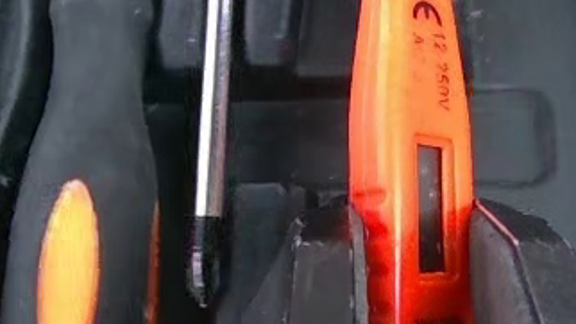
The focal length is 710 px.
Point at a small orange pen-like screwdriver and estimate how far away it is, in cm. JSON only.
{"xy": [414, 113], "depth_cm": 9.7}
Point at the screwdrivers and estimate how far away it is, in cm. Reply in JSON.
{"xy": [77, 274], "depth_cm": 10.9}
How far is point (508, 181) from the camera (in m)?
0.129
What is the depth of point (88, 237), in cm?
11.1
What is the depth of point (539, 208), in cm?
12.8
